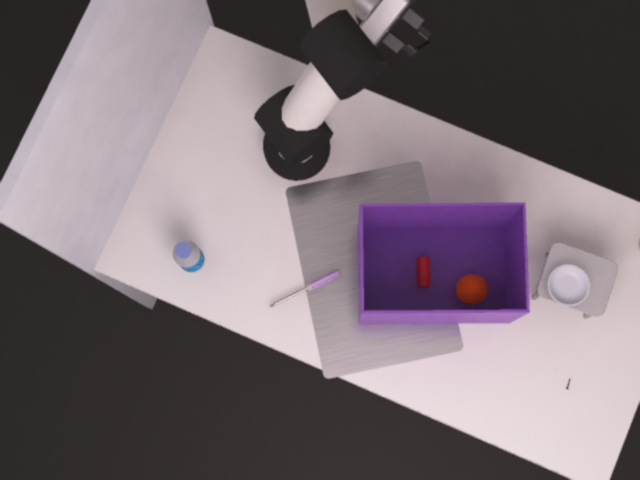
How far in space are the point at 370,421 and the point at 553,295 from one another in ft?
2.960

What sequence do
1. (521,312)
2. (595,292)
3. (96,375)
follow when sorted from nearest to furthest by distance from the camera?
(521,312) < (595,292) < (96,375)

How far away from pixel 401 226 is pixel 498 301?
0.800 ft

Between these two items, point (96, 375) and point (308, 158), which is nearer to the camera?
point (308, 158)

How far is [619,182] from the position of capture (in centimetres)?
283.7

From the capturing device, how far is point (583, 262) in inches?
78.83

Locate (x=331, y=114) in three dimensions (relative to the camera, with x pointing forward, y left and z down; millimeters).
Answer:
(2159, -24, -259)

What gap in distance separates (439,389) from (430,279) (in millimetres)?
218

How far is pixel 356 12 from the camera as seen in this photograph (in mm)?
2038

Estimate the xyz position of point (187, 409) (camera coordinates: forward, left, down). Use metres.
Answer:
(2.754, 0.348, 0.446)

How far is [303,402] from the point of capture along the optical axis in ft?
9.031

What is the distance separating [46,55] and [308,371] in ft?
3.749

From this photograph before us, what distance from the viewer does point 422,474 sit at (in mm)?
2717

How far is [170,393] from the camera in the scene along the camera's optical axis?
9.062 ft

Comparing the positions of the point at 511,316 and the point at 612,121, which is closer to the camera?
the point at 511,316

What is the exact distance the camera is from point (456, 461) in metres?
2.721

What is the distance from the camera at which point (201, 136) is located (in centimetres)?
215.5
